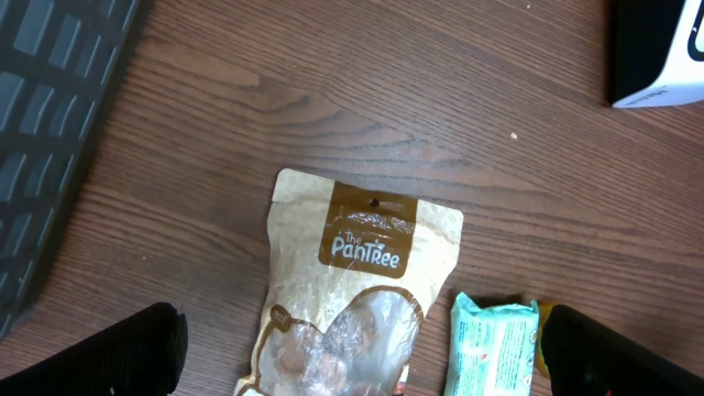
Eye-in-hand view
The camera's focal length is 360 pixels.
> Is the perpendicular distance from the Pantree pouch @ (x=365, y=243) to the gripper's pointing axis at most 4 cm? Format: JSON
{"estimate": false}
> To get the Pantree pouch over to the packet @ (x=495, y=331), would it have to go right or left in the image? Format: JSON
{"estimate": "right"}
> Determine whether the Pantree pouch is down or up from the packet in the image. Format: JSON
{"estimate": "up"}
> would the gripper's fingertips end up beyond the Pantree pouch after going 29 cm forward? Format: JSON
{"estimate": true}
